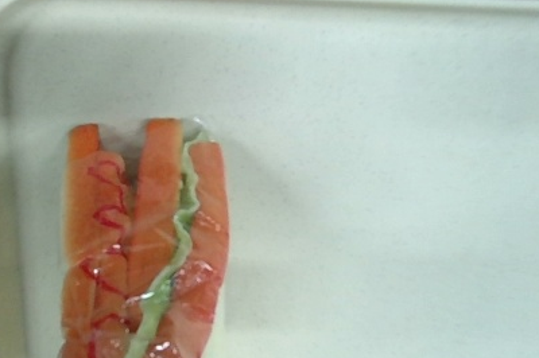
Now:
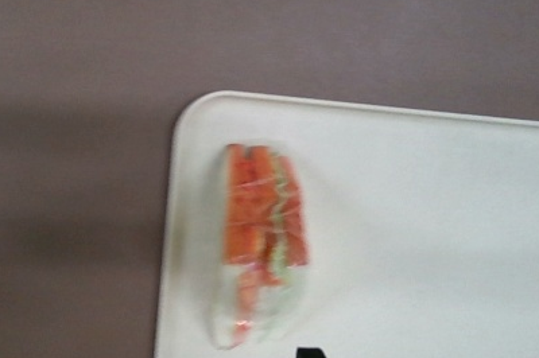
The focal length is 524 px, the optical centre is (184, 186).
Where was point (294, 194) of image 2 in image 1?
[202, 199]
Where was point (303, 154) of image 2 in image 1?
[236, 104]
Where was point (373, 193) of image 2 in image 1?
[376, 171]
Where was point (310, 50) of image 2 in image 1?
out of view
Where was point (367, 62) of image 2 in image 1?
out of view
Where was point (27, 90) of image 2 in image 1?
out of view
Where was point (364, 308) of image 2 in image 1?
out of view
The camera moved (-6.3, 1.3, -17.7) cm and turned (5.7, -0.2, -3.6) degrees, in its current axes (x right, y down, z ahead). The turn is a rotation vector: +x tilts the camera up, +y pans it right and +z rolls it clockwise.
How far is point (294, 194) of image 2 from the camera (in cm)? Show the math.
In image 1: (202, 199)
Lens distortion: small
Without the rotation = (202, 199) rotated by (-5.7, 0.2, 3.6) degrees = (201, 253)
Parallax in x = 201 - 294 = -93 px
Pixels from centre = 201 - 184 = 17 px
Depth = (focal length * move right - pixels from centre * move ahead) / parallax = (524 * (-6.3) - 17 * (-17.7)) / (-93) = (-3301.2 - (-300.9)) / (-93) = -3000.3 / (-93) = 32.3 cm
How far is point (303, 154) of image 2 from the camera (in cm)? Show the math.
In image 1: (236, 104)
Lens distortion: small
Without the rotation = (236, 104) rotated by (-5.7, 0.2, 3.6) degrees = (241, 160)
Parallax in x = 241 - 303 = -62 px
Pixels from centre = 241 - 184 = 57 px
Depth = (focal length * move right - pixels from centre * move ahead) / parallax = (524 * (-6.3) - 57 * (-17.7)) / (-62) = (-3301.2 - (-1008.9)) / (-62) = -2292.3 / (-62) = 37.0 cm
